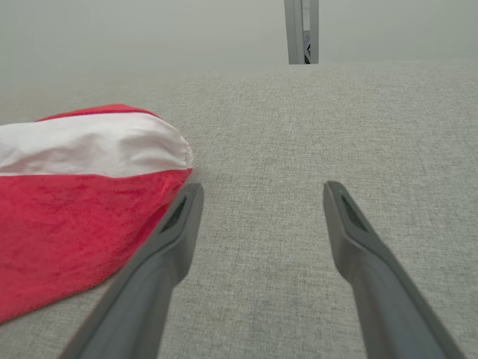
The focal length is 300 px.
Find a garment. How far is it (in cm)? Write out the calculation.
Location: (21, 205)
Endpoints: (6, 125), (42, 305)
Apparent span = √((42 − 6)² + (305 − 125)²) = 184 px
Actual span ≈ 10.0 cm
Distance = focal length × actual span / apparent span = 300 × 10.0 / 184 = 16.3 cm
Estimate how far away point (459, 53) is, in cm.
57.4
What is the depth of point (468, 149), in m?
0.206
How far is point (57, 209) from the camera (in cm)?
15.5
